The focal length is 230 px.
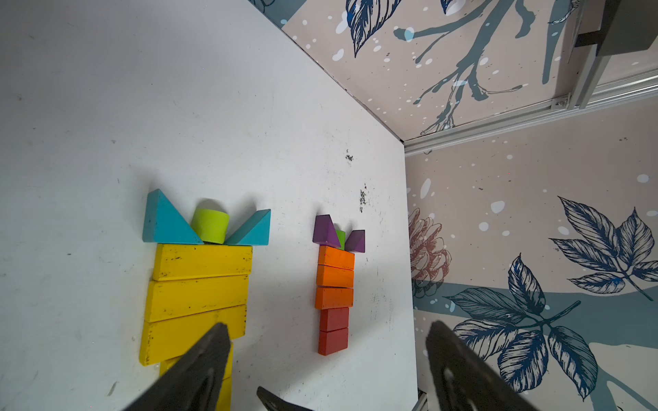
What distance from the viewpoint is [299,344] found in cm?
32.7

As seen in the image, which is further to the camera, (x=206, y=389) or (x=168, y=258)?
(x=168, y=258)

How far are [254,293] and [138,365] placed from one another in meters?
0.114

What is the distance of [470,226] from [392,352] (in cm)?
39.1

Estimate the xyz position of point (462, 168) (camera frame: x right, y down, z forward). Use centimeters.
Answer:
(41.6, -9.4, 71.2)

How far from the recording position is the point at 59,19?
0.176 metres

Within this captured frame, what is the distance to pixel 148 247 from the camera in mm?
204

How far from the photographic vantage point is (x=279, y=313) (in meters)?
0.306

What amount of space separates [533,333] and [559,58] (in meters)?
0.572

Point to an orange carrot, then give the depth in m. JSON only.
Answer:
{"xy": [334, 277], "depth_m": 0.383}

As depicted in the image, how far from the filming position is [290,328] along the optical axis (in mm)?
316

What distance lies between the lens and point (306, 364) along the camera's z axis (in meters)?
0.333

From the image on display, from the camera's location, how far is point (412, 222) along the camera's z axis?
785 millimetres

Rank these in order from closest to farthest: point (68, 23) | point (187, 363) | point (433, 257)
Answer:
point (187, 363) < point (68, 23) < point (433, 257)

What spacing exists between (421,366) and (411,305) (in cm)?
18.8

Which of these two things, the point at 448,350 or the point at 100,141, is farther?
the point at 100,141

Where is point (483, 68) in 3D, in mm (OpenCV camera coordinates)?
(339, -270, 501)

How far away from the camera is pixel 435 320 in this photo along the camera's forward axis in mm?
701
